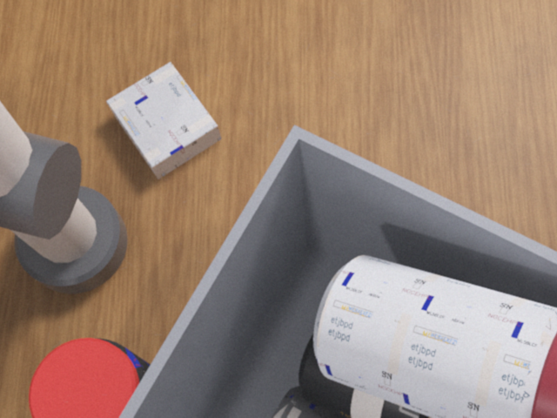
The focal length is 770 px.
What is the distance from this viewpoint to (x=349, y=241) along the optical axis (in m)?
0.58

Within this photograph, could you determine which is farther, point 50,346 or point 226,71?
point 226,71

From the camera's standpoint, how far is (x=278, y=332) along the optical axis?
24.97 inches

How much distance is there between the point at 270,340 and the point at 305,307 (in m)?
0.04

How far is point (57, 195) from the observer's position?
1.709 feet

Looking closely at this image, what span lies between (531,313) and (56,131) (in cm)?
47.3

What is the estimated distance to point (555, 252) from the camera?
422 millimetres

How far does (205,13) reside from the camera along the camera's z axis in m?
0.74

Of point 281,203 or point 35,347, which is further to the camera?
point 35,347

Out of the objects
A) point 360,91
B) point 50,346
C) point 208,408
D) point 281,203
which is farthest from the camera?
point 360,91

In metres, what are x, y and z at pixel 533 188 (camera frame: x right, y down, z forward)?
(0.224, -0.018, 0.667)

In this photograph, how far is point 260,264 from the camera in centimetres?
52.1

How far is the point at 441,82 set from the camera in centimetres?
70.6

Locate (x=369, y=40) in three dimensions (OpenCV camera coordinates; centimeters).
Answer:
(8.6, -16.0, 72.5)

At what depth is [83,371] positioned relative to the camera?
50.0 centimetres

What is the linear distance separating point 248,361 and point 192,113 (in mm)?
220

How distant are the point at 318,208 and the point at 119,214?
20.4 cm

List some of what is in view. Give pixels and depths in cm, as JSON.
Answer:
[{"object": "jar", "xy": [450, 345], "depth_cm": 40.5}, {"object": "box", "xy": [164, 120], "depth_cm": 67.6}]
